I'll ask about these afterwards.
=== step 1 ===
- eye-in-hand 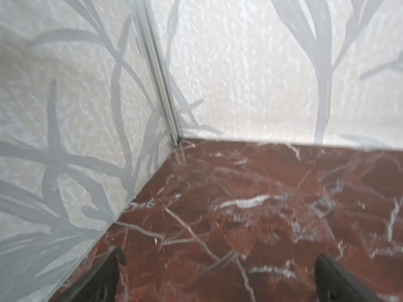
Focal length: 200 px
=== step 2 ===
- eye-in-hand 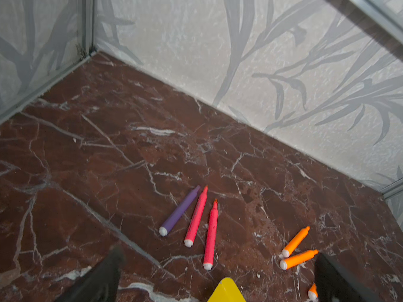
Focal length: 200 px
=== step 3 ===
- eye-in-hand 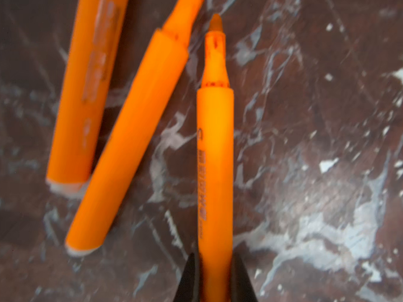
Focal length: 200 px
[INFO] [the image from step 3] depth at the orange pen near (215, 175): 7.7 centimetres
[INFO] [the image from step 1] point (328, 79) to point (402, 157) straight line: 19.5 centimetres
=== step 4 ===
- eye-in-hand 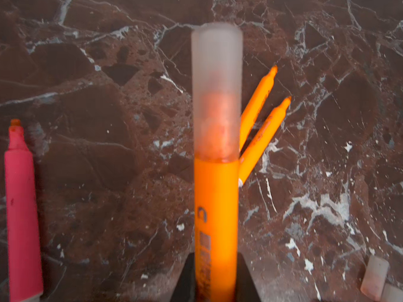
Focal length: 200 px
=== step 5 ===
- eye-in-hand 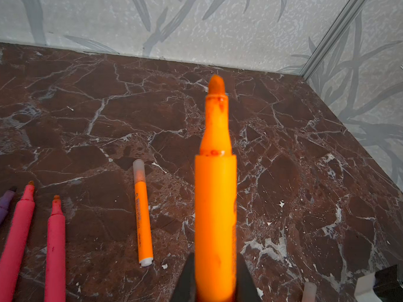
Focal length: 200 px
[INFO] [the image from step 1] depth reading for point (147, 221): 35.2 centimetres
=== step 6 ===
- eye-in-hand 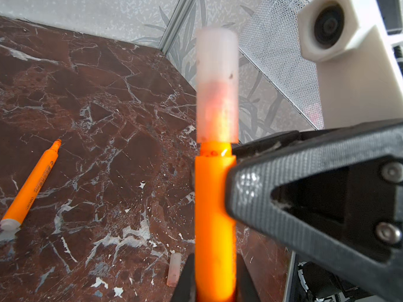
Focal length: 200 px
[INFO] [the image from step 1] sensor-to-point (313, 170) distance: 36.8 centimetres
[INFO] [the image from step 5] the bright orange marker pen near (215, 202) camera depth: 6.4 centimetres
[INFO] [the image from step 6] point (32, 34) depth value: 41.2 centimetres
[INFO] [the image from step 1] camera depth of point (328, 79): 39.3 centimetres
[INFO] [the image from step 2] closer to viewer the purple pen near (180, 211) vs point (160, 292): point (160, 292)
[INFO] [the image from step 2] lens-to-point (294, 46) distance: 51.2 centimetres
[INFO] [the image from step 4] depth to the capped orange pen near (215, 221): 6.5 centimetres
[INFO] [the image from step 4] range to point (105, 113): 18.7 centimetres
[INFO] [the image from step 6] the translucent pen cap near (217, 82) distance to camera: 6.2 centimetres
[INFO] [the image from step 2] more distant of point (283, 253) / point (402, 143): point (402, 143)
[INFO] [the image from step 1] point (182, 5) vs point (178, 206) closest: point (178, 206)
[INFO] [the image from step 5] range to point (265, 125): 46.8 centimetres
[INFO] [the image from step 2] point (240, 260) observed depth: 35.7 centimetres
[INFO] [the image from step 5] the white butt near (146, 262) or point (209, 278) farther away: the white butt near (146, 262)
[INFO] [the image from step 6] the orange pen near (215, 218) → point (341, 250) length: 4.8 centimetres
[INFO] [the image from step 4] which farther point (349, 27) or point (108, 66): point (349, 27)
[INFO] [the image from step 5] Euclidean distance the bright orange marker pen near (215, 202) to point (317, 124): 59.3 centimetres
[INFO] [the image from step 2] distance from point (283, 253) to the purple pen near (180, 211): 23.0 centimetres
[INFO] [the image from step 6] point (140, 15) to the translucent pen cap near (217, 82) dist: 71.0 centimetres
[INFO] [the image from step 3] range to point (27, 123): 10.2 centimetres
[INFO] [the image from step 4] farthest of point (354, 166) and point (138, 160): point (354, 166)
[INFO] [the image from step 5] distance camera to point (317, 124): 54.8 centimetres
